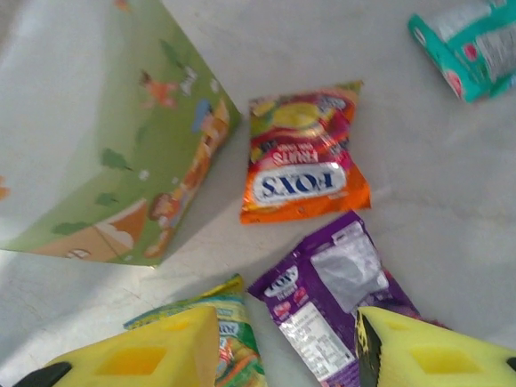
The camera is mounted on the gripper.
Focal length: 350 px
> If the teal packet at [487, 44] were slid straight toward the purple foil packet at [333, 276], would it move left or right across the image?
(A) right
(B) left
(B) left
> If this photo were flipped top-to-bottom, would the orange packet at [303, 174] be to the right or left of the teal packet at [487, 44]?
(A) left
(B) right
(A) left
